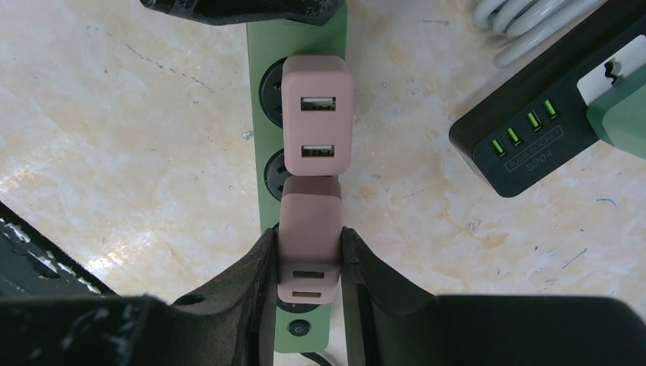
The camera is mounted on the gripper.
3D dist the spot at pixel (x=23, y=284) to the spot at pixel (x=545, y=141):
36.6 cm
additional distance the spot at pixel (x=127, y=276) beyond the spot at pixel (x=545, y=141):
6.9 cm
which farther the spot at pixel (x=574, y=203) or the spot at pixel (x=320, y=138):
The spot at pixel (x=574, y=203)
